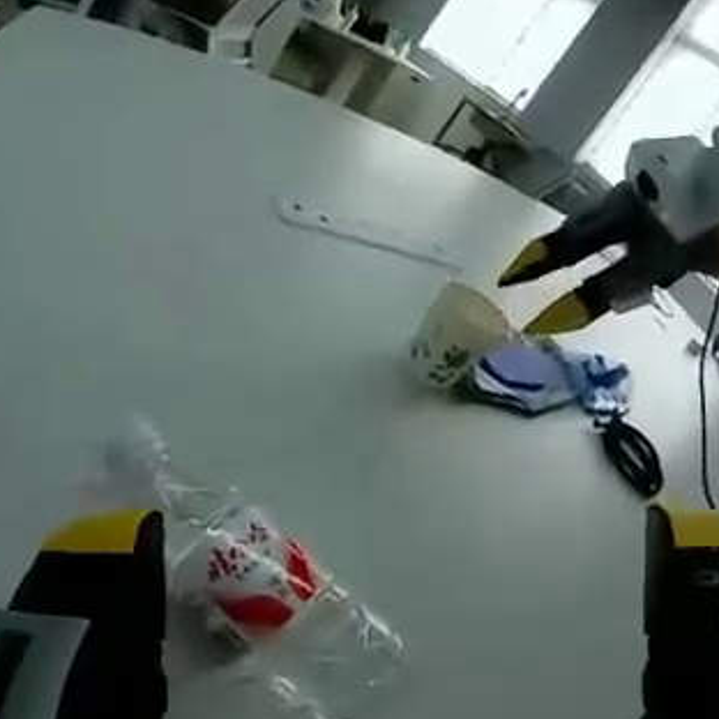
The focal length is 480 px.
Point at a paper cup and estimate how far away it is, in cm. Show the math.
Pixel: (450, 335)
Endpoints: (410, 364), (491, 302)
Span in the image = √((491 − 410)² + (364 − 302)²) = 102 px
True span ≈ 8.9 cm
Depth = focal length × true span ÷ span in the image = 480 × 8.9 ÷ 102 = 41.9 cm
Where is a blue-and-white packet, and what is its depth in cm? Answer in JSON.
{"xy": [540, 372], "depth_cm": 55.2}
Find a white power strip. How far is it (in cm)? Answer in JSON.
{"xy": [367, 229], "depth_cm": 61.5}
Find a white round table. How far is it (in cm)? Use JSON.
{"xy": [47, 261], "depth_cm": 27.4}
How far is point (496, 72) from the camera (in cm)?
365.3
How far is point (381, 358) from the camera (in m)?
0.423
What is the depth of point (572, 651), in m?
0.266
